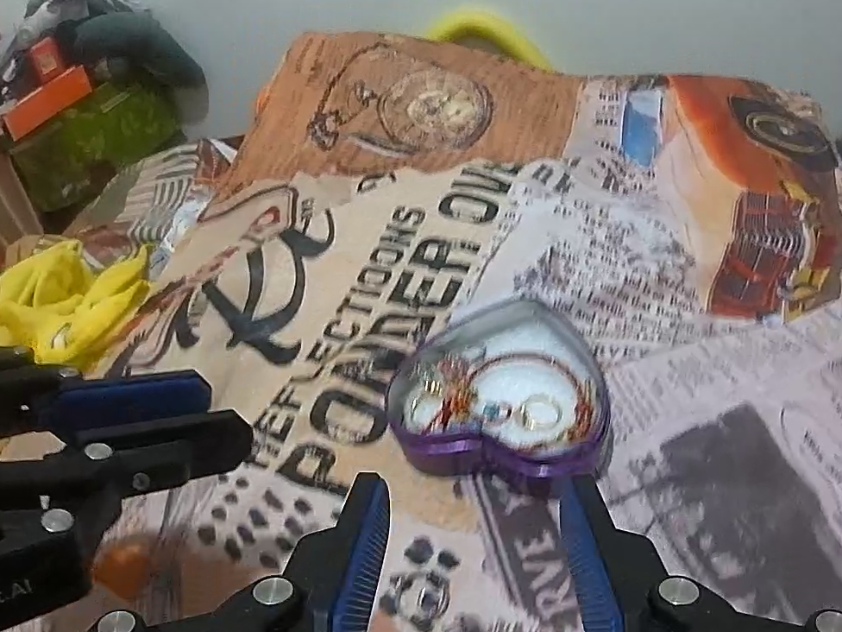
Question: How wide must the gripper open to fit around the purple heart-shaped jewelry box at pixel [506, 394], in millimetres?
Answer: 96 mm.

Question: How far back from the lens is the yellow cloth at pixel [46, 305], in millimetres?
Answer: 514 mm.

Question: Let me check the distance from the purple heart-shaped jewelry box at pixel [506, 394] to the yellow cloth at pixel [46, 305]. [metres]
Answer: 0.618 m.

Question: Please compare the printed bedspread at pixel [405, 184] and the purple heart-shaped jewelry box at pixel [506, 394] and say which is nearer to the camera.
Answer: The purple heart-shaped jewelry box.

